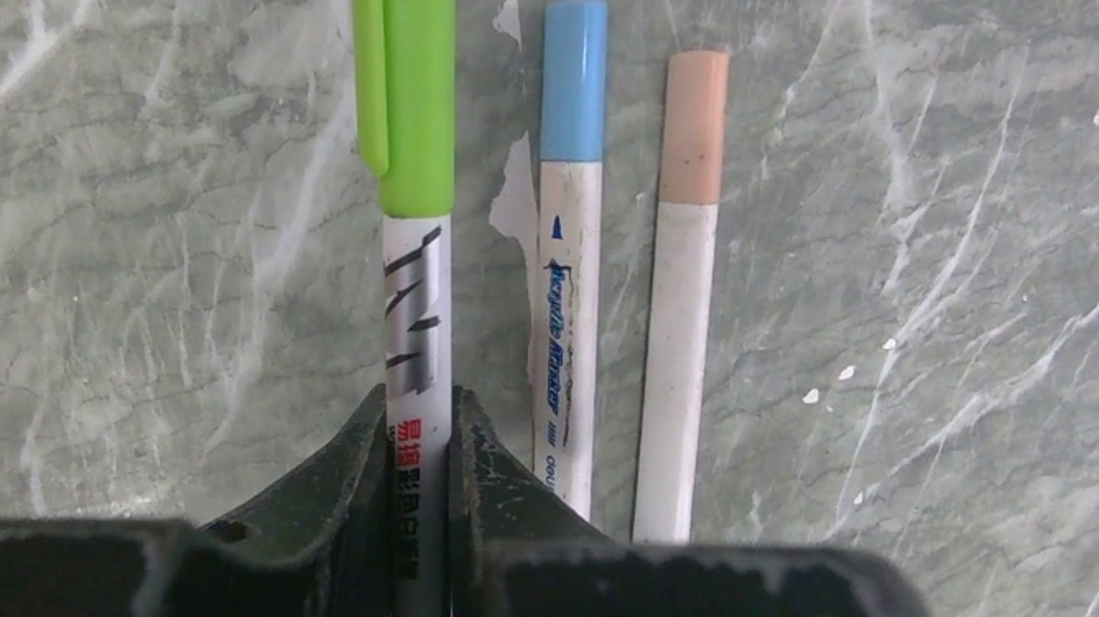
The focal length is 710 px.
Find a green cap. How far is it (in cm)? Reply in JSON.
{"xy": [407, 32], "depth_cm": 8.9}
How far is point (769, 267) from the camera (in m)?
0.165
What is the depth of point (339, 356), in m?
0.151
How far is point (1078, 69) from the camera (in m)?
0.168
